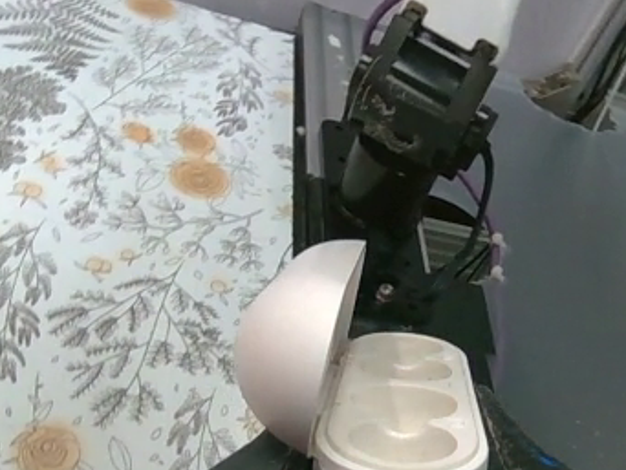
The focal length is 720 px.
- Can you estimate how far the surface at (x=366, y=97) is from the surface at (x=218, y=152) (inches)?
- 5.6 inches
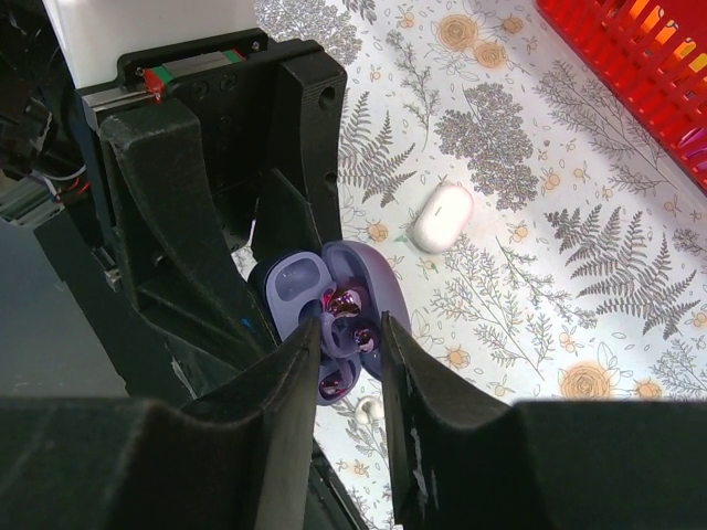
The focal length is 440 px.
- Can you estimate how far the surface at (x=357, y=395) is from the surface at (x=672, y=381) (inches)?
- 11.2 inches
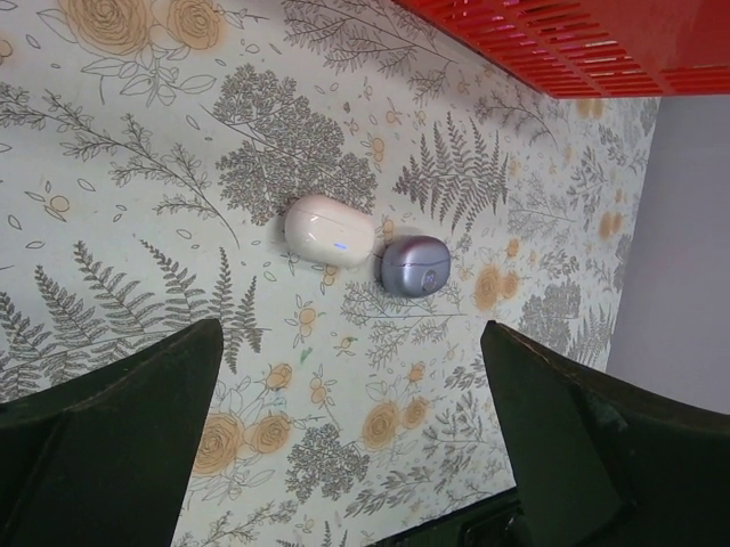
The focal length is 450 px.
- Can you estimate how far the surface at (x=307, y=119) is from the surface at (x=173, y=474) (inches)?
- 8.9 inches
